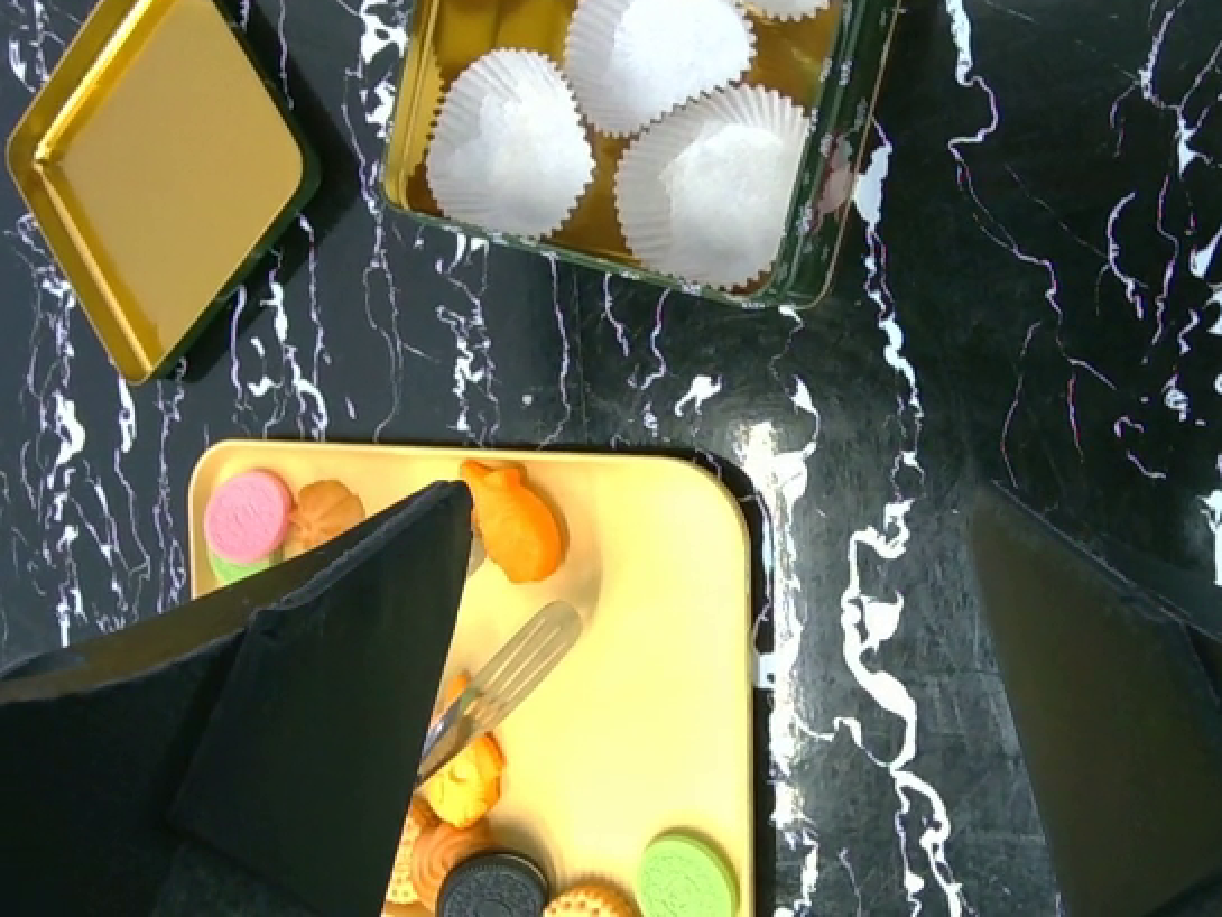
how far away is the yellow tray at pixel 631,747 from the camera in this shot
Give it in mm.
362 millimetres
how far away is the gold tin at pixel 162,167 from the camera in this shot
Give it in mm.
464 millimetres
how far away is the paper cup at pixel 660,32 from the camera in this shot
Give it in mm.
311 millimetres
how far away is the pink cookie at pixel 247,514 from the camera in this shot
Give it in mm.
426 millimetres
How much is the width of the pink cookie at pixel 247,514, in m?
0.046 metres
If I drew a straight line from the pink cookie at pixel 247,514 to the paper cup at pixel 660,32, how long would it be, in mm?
305 millimetres
